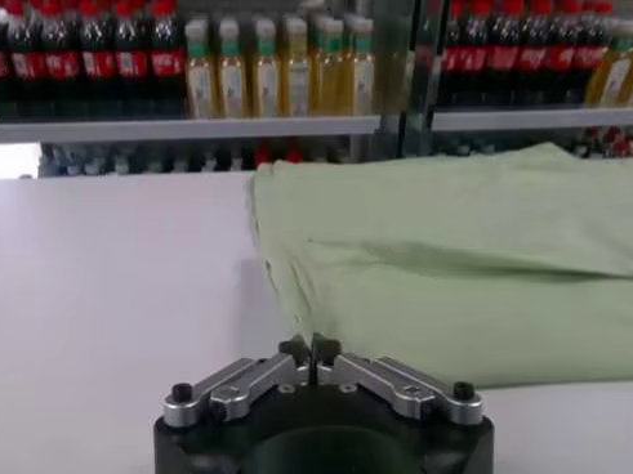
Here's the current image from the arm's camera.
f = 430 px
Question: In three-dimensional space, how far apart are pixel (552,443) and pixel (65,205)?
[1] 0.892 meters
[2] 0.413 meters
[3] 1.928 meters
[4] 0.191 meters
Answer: [2]

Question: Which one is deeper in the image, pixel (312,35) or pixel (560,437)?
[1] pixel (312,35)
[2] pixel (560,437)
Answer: [1]

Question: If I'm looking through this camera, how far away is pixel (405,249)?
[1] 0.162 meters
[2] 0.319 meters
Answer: [2]

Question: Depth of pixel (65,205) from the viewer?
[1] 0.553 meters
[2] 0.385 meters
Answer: [2]

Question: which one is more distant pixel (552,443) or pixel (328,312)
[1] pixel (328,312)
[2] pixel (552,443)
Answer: [1]

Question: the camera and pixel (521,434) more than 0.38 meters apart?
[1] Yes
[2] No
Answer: [2]

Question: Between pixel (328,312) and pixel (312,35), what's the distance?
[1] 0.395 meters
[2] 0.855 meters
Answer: [2]

